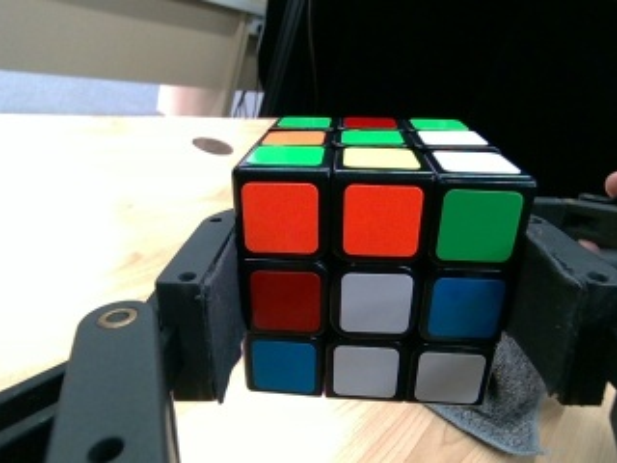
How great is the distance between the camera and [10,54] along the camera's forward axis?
1282mm

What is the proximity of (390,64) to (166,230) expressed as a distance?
1161 mm

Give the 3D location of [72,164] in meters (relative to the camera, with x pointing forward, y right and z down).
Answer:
(0.372, -0.205, -0.058)

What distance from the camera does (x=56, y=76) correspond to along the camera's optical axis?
55.14 inches

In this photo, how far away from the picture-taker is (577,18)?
95.9 centimetres

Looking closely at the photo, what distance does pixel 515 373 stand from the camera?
291 millimetres

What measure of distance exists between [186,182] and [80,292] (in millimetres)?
175

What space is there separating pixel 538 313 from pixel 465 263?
1.6 centimetres

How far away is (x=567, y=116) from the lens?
101.5 centimetres

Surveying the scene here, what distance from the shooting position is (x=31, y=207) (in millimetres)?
308

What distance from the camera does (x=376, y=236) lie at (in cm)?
8.4

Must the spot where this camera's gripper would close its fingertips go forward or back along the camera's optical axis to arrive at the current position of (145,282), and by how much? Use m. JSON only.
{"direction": "forward", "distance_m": 0.166}

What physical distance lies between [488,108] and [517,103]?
77mm

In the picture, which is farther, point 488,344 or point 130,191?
point 130,191

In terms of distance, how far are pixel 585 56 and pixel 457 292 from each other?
1.164 m

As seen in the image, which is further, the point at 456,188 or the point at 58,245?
the point at 58,245

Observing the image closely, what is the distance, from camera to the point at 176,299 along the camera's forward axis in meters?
0.073

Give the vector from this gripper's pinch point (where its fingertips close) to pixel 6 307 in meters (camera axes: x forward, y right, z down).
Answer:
(0.119, -0.178, 0.034)

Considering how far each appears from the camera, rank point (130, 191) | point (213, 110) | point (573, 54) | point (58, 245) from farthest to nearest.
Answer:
1. point (213, 110)
2. point (573, 54)
3. point (130, 191)
4. point (58, 245)

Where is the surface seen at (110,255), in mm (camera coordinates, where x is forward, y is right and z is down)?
(291, -134, 16)

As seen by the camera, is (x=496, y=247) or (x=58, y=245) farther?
(x=58, y=245)

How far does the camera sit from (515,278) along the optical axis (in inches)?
3.21

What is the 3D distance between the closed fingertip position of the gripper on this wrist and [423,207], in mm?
36

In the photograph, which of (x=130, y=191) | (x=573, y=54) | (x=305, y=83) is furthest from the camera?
(x=305, y=83)

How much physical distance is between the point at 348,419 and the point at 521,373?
5.61 inches

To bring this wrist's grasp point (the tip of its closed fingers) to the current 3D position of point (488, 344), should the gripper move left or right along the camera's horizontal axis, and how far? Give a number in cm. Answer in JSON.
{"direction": "right", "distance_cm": 2.4}

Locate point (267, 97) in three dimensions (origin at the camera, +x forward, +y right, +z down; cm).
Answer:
(153.0, -14.8, -48.8)
